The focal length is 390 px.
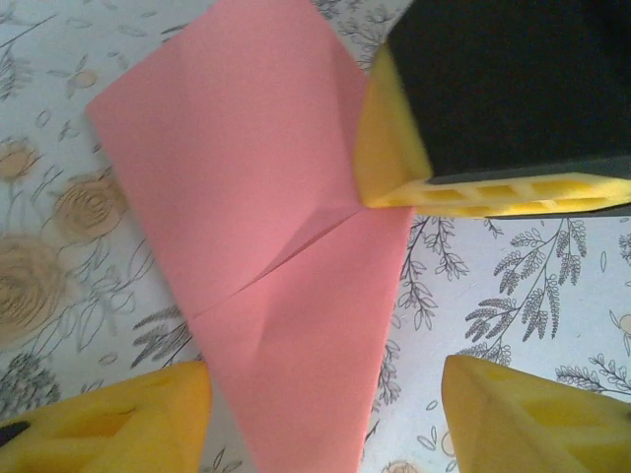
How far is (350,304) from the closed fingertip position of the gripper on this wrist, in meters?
0.026

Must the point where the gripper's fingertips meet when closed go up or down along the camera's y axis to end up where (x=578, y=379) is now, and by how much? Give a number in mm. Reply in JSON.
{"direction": "down", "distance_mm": 26}

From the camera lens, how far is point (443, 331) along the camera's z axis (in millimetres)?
158

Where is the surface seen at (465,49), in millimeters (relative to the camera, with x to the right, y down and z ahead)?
(27, -35, 71)

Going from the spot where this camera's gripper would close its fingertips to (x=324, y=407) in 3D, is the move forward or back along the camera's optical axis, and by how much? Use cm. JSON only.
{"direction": "forward", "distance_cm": 2.3}

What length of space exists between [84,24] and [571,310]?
0.265 metres

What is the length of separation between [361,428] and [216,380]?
0.050 metres

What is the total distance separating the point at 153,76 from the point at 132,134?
0.024 meters

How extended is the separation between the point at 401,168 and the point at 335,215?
4.1cm

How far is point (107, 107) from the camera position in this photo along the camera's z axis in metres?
0.155

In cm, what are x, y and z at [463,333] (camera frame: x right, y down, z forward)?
(6.0, 4.0, 15.9)

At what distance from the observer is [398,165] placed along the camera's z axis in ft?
0.267

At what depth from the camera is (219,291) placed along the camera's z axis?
0.429 ft

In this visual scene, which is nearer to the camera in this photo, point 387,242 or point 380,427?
point 387,242

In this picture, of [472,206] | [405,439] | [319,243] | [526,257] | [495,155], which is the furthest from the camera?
[526,257]

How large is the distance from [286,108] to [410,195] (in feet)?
0.204

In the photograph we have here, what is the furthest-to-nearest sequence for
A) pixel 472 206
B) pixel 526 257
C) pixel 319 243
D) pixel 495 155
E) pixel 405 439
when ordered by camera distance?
pixel 526 257, pixel 405 439, pixel 319 243, pixel 472 206, pixel 495 155

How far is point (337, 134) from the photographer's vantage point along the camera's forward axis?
123 millimetres

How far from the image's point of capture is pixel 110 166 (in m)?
0.163

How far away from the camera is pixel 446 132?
0.072 m

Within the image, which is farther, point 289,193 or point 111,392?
point 289,193

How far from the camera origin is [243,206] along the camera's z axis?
0.131m

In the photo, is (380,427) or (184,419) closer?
(184,419)

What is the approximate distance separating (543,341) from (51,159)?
22.3 centimetres

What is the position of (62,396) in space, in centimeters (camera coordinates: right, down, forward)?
(-8.9, 5.5, 13.2)

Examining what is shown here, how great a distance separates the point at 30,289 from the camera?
142 millimetres

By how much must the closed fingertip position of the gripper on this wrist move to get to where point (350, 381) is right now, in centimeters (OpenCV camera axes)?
(0.8, 0.9, 2.0)
